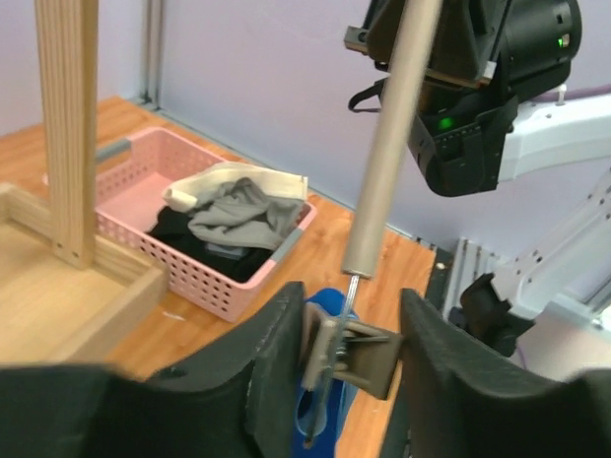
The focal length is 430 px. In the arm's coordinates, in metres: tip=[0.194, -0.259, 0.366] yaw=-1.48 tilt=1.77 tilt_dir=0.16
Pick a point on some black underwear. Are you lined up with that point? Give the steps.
Black underwear: pixel (195, 241)
Spot straight below the gripper: (353, 293)
Error right in the picture: about -0.132 m
Error up in the picture: about 0.313 m
Picture right, in the arm's axes = (cos(yaw), sin(yaw)) = (cos(-1.48), sin(-1.48)) = (0.091, -0.996)
Picture up, in the arm's axes = (-sin(yaw), cos(yaw)) = (0.996, 0.091)
Move = error right * picture right + error up * picture up = -0.132 * (0.091, -0.996) + 0.313 * (0.996, 0.091) = (0.300, 0.160) m
New position = tip + move = (0.194, -0.259) + (0.300, 0.160) = (0.494, -0.099) m
Length of the move = sqrt(0.300^2 + 0.160^2) = 0.340 m
Lined up (within 0.02 m)? 0.340 >= 0.02, so no
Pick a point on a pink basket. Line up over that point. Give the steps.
Pink basket: pixel (176, 271)
Spot straight below the gripper: (353, 293)
Error right in the picture: about -0.141 m
Error up in the picture: about 0.273 m
Picture right, in the arm's axes = (cos(yaw), sin(yaw)) = (cos(-1.48), sin(-1.48)) = (0.091, -0.996)
Picture up, in the arm's axes = (-sin(yaw), cos(yaw)) = (0.996, 0.091)
Move = error right * picture right + error up * picture up = -0.141 * (0.091, -0.996) + 0.273 * (0.996, 0.091) = (0.259, 0.165) m
New position = tip + move = (0.194, -0.259) + (0.259, 0.165) = (0.453, -0.094) m
Length of the move = sqrt(0.259^2 + 0.165^2) = 0.307 m
Already lined up (within 0.02 m)? 0.307 >= 0.02, so no
